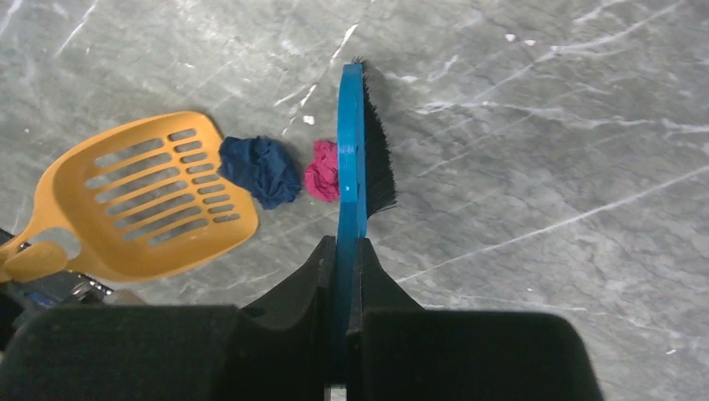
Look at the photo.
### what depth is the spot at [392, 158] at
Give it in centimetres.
23.1

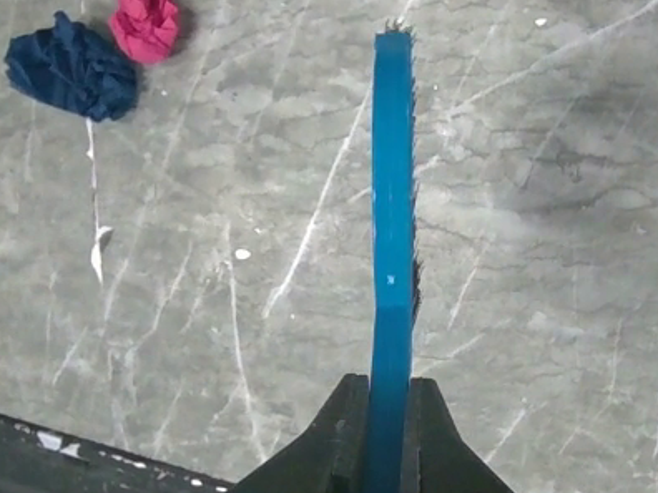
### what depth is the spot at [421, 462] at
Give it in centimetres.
9.2

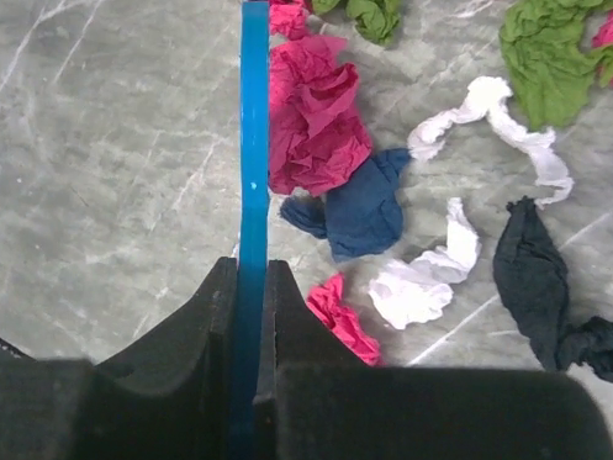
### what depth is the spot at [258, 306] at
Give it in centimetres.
10.9

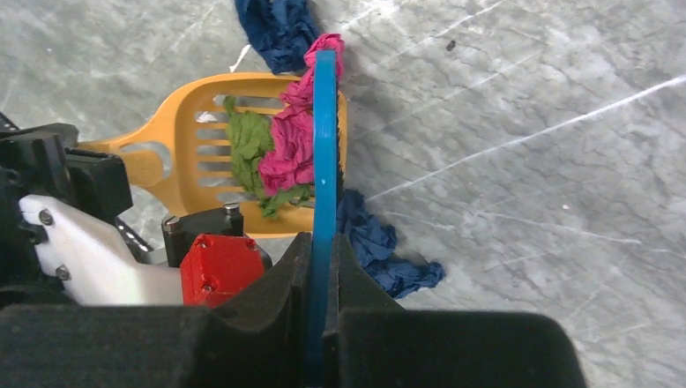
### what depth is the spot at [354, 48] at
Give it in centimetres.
22.8

